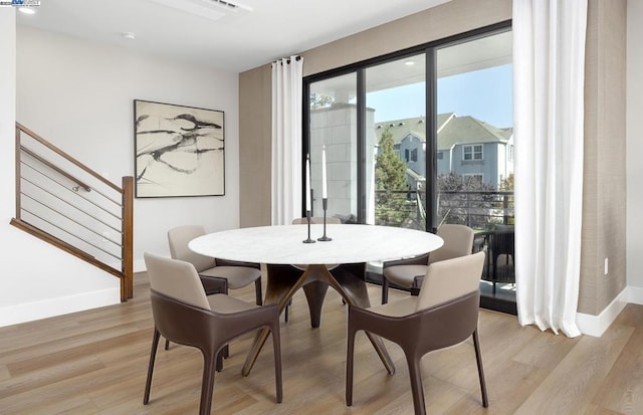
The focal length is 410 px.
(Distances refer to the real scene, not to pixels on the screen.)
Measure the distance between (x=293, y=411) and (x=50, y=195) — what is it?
3755 millimetres

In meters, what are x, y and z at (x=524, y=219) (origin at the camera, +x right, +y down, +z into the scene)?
(1.53, 0.09, 3.12)

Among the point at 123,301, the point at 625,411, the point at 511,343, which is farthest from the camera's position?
the point at 123,301

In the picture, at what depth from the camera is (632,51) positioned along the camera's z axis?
3371 mm

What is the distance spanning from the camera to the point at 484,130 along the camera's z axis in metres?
3.61

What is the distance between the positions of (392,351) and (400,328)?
104cm

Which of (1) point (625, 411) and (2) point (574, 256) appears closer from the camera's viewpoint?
(1) point (625, 411)

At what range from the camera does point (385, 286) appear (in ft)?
10.1

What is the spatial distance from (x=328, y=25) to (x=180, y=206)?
2885 mm

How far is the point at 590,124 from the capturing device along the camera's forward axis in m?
2.85

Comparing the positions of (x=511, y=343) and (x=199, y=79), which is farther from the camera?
(x=199, y=79)

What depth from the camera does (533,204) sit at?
3104 millimetres

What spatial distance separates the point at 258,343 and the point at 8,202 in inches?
93.5

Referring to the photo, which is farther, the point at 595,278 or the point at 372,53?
the point at 372,53

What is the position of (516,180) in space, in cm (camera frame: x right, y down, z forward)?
(148, -21, 315)

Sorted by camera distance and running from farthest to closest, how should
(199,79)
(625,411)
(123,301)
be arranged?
(199,79) > (123,301) > (625,411)

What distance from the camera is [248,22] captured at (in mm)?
4055

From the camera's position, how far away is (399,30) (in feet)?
13.1

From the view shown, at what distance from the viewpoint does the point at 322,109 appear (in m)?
4.96

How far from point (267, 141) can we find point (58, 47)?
2.47 metres

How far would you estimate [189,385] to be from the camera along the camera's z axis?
2.21 metres

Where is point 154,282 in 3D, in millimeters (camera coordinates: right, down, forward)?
(-756, 340, 1871)

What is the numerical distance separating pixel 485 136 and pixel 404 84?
1.00 meters
